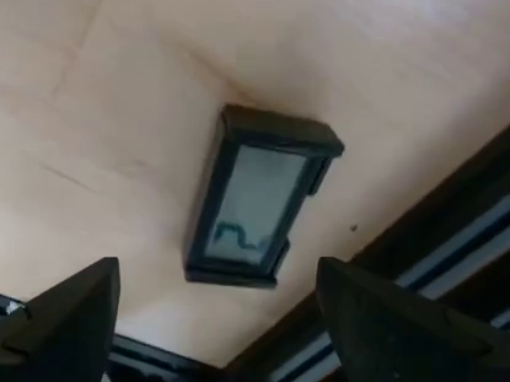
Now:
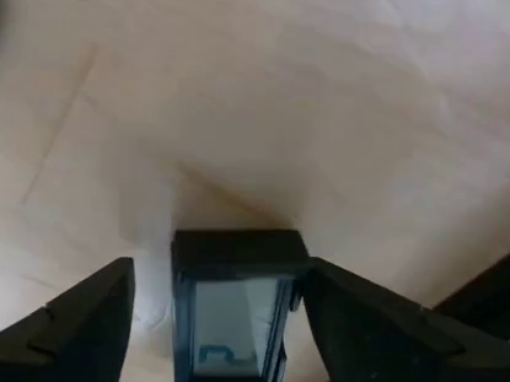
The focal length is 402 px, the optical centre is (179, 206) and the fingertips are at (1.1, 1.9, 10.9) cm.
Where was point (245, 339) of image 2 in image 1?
[260, 223]
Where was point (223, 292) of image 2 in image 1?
[258, 167]
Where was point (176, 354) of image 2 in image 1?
[195, 230]
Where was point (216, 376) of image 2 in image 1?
[225, 258]
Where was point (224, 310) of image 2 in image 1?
[252, 187]
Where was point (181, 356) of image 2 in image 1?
[199, 233]
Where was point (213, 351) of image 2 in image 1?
[228, 230]
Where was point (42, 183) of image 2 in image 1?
[73, 74]
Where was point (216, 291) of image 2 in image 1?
[253, 165]
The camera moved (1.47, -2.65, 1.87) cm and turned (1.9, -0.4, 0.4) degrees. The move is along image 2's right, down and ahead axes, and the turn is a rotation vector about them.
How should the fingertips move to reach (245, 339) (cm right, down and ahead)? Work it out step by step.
Match in image 1: (260, 223)
Lens distortion: small
Without the rotation = (260, 223) rotated by (-1.9, 0.4, -0.4) degrees = (263, 236)
Parallax in y = 236 − 339 = -103 px
Pixels from centre = 236 − 206 = 30 px
Depth = (focal length × move down − pixels from centre × move ahead) / parallax = (402 × (-2.65) − 30 × 1.87) / (-103) = (-1065.3 − 56.1) / (-103) = -1121.4 / (-103) = 10.9 cm
Right of the camera = (x − centre x) × depth / focal length = (245 − 179) × 10.9 / 402 = 1.8 cm
Down from the camera = (y − centre y) × depth / focal length = (339 − 206) × 10.9 / 402 = 3.6 cm
From the fingertips = (right, down, depth) − fingertips = (1.8, 3.6, 10.9) − (1.1, 1.9, 10.9) = (0.7, 1.7, 0.0) cm
Between the fingers? maybe
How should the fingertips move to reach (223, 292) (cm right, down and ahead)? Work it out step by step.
Match in image 1: (258, 167)
Lens distortion: small
Without the rotation = (258, 167) rotated by (-1.9, 0.4, -0.4) degrees = (260, 180)
Parallax in y = 180 − 292 = -112 px
Pixels from centre = 180 − 206 = -26 px
Depth = (focal length × move down − pixels from centre × move ahead) / parallax = (402 × (-2.65) − (-26) × 1.87) / (-112) = (-1065.3 − (-48.62)) / (-112) = -1016.68 / (-112) = 9.1 cm
Right of the camera = (x − centre x) × depth / focal length = (223 − 179) × 9.1 / 402 = 1.0 cm
Down from the camera = (y − centre y) × depth / focal length = (292 − 206) × 9.1 / 402 = 1.9 cm
From the fingertips = (right, down, depth) − fingertips = (1.0, 1.9, 9.1) − (1.1, 1.9, 10.9) = (-0.1, 0.0, -1.8) cm
Between the fingers? yes
